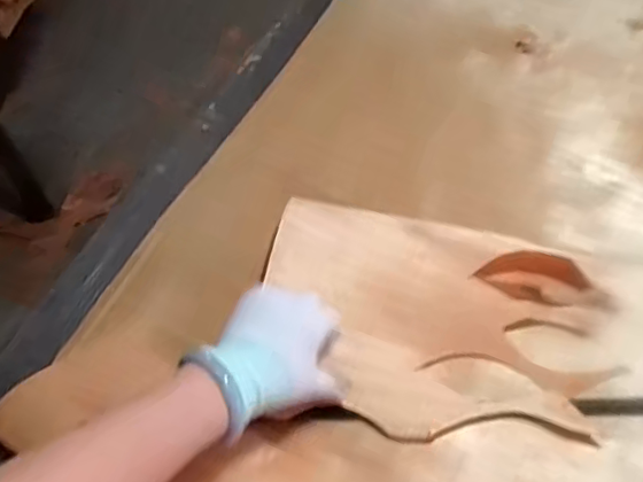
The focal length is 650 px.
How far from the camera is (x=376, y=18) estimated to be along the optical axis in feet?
2.971

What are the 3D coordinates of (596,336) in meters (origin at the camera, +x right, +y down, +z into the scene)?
(0.285, 0.099, 0.667)

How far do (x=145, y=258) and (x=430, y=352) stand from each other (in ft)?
1.085

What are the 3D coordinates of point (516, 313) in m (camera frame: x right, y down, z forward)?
(0.202, 0.076, 0.669)

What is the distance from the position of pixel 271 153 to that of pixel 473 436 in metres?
0.387

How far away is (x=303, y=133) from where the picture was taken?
782mm

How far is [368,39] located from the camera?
88.3cm

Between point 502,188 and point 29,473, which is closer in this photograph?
point 29,473

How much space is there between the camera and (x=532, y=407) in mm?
625

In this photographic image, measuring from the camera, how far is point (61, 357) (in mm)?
657

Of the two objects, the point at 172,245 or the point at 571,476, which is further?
the point at 172,245

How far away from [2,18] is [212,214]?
2.836 ft

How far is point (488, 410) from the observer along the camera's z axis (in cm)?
62.7

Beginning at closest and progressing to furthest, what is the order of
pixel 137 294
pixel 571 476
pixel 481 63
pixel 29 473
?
1. pixel 29 473
2. pixel 571 476
3. pixel 137 294
4. pixel 481 63

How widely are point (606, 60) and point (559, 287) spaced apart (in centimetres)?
38.3

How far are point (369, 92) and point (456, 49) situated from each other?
16.1 cm

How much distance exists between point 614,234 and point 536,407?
24.4 cm

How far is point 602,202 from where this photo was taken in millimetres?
765

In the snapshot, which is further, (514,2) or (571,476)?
(514,2)

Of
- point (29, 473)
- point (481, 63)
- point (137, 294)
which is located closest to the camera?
point (29, 473)

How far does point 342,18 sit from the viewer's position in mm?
912

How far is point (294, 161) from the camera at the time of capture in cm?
77.3

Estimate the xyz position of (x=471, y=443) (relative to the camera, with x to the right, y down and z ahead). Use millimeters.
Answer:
(142, 192, 612)
